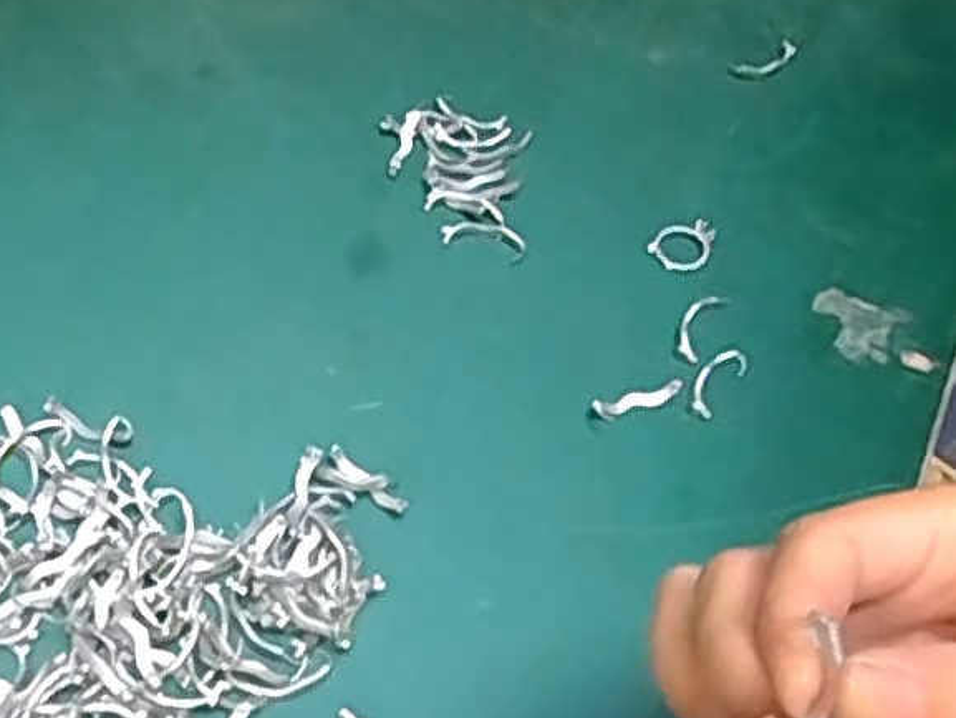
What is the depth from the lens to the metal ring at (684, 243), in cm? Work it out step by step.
Edges: (645, 245), (714, 245)
Actual size across the line of sight ≈ 2.7 cm
Size in pixels = 714 − 645 = 69 px
Focal length ≈ 1150 px
Depth = focal length × actual size / size in pixels = 1150 × 2.7 / 69 = 45.0 cm
